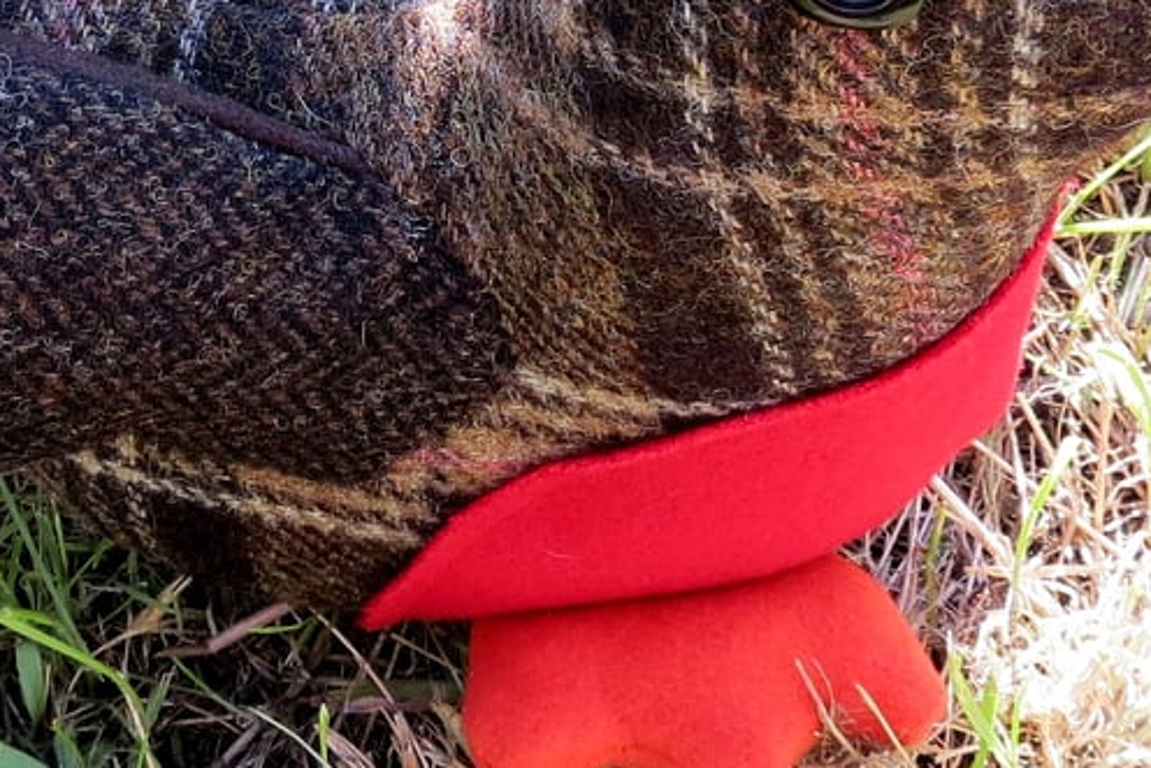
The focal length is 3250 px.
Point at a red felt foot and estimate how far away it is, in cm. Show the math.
Position in the image: (697, 685)
Opposite edges: (465, 713), (929, 657)
Apparent size = √((929 − 465)² + (713 − 657)²) = 467 px
Real size ≈ 7.5 cm
Depth = focal length × real size ÷ apparent size = 3250 × 7.5 ÷ 467 = 52.2 cm
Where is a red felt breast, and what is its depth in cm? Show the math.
Position in the image: (722, 486)
Opposite edges: (365, 625), (1015, 374)
Apparent size = √((1015 − 365)² + (625 − 374)²) = 697 px
Real size ≈ 10.7 cm
Depth = focal length × real size ÷ apparent size = 3250 × 10.7 ÷ 697 = 49.9 cm
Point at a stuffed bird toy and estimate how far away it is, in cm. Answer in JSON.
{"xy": [404, 124], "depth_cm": 48.1}
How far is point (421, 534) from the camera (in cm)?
51.1
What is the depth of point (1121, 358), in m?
0.590
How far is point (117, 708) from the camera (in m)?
0.568
